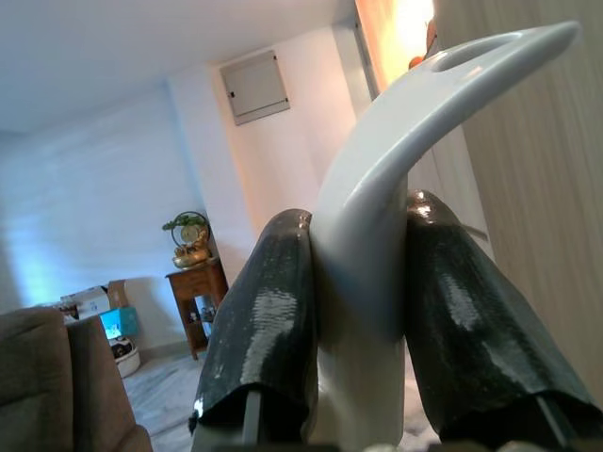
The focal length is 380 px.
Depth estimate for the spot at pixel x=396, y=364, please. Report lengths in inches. Depth: 3.3 inches.
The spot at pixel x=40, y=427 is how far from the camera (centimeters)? The camera is 92.3 centimeters from the spot at pixel x=40, y=427.
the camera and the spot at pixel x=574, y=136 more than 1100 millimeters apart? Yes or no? no
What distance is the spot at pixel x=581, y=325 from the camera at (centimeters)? It's roughly 88.0 centimeters from the lens.
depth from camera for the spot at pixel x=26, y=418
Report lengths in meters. Maybe 0.916 meters.
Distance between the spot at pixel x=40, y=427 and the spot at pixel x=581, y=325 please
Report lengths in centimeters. approx 130.1 centimeters
